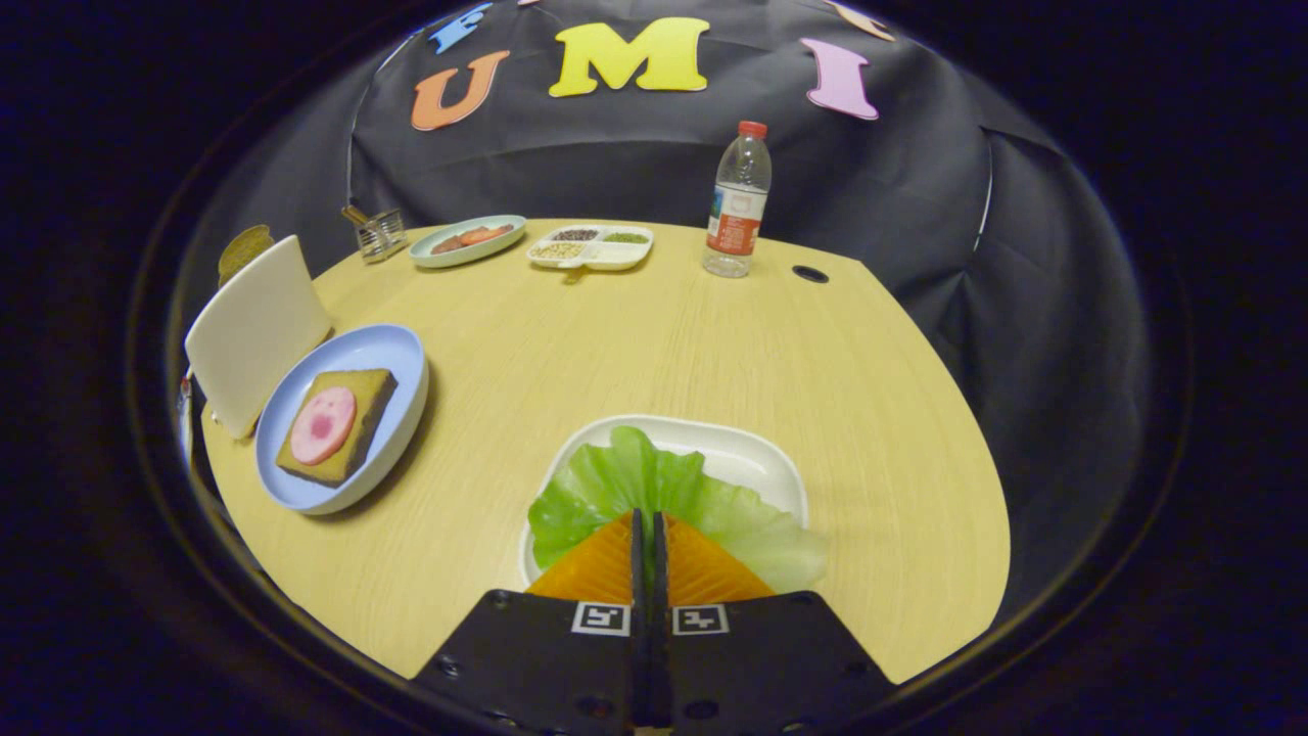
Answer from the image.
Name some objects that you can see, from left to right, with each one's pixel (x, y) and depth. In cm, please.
- white divided plate: [420, 250]; 41.3 cm
- white divided plate: [595, 254]; 39.3 cm
- white divided plate: [733, 455]; 19.1 cm
- plastic bottle: [743, 180]; 28.9 cm

